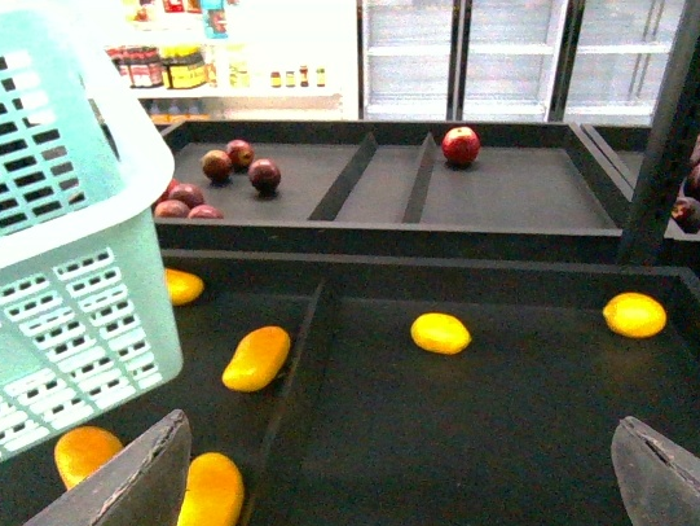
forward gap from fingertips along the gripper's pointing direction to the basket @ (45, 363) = 160 millimeters
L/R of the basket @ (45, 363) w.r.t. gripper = left
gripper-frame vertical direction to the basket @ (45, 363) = down
